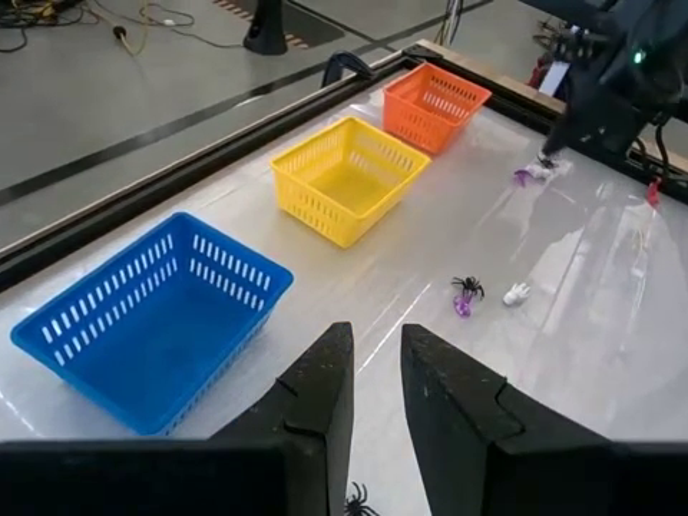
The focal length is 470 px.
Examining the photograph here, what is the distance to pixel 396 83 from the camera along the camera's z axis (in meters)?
0.639

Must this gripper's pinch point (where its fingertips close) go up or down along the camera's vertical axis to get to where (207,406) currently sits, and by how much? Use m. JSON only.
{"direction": "down", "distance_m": 0.086}

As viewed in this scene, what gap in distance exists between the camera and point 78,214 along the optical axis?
40.6 centimetres

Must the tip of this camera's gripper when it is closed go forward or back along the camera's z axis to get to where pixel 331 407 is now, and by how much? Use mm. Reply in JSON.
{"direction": "back", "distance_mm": 43}

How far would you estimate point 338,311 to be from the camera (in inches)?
16.20

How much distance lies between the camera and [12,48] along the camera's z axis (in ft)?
7.552

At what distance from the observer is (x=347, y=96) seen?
27.41 inches

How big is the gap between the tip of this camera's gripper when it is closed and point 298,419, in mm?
49

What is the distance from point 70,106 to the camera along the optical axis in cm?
205.8

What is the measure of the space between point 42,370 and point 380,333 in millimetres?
258

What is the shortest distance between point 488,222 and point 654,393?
0.236m

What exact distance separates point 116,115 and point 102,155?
330 millimetres

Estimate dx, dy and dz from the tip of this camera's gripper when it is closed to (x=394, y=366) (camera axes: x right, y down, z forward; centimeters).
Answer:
(3.4, 6.9, 27.5)

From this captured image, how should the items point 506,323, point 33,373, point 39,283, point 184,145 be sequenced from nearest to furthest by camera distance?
point 33,373 → point 39,283 → point 506,323 → point 184,145

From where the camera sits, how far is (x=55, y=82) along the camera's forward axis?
2.169 meters

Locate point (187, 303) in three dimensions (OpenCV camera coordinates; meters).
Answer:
(-0.129, 0.037, 0.379)

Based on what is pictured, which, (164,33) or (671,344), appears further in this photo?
(164,33)

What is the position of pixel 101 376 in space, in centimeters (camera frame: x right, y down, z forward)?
(-17.1, 8.3, 32.1)

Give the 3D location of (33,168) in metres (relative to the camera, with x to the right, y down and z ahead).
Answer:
(-1.176, -0.339, 1.728)

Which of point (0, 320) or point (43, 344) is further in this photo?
point (0, 320)

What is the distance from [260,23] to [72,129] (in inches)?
55.49

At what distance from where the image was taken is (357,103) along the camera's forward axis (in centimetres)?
68.9

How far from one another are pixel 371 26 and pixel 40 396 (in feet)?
12.236

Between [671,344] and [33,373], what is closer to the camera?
[33,373]

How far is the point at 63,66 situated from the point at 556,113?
240.6cm

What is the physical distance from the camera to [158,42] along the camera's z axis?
267.2 cm

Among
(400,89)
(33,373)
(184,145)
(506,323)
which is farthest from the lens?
(184,145)
